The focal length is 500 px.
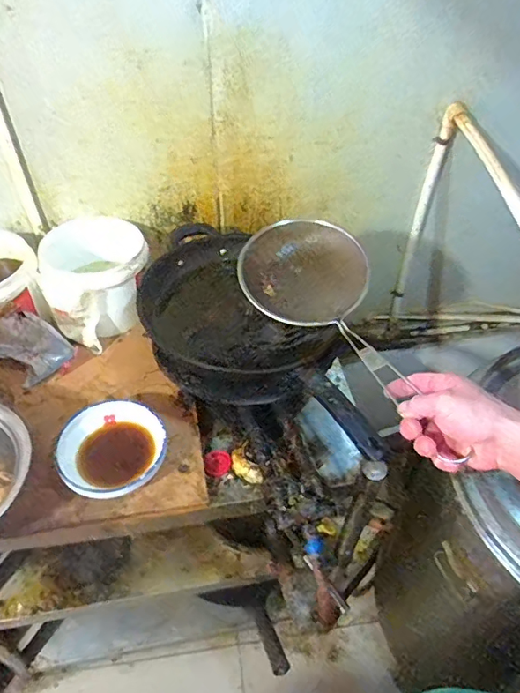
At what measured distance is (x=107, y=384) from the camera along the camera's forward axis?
2.916 ft

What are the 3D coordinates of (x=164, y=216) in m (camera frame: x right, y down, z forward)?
(-0.194, -0.263, 1.002)

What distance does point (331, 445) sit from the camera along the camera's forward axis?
0.825m

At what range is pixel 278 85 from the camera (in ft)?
2.824

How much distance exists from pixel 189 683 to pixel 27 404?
935 mm

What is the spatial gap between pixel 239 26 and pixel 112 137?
0.284 m

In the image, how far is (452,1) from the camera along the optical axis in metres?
0.839

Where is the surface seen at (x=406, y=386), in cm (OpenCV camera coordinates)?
(16.8, 4.6, 56.8)

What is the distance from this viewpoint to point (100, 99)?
835 mm

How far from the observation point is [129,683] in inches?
50.80

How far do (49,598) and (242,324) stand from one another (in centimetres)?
68.7

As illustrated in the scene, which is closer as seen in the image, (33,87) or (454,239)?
(33,87)

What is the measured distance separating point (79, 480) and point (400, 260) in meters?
0.875

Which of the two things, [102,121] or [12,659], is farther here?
[12,659]

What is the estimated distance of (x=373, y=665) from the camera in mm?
1342

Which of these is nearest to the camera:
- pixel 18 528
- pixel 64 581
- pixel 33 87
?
pixel 18 528

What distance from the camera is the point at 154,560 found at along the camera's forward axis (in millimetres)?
1028

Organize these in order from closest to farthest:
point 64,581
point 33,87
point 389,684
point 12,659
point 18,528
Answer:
point 18,528 → point 33,87 → point 64,581 → point 12,659 → point 389,684

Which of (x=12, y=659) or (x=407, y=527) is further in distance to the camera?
(x=12, y=659)

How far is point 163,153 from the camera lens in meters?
0.915

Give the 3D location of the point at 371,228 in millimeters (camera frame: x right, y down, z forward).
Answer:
(253, -267, 1124)

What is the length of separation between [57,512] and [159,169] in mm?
624

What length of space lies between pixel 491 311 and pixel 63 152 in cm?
112.4
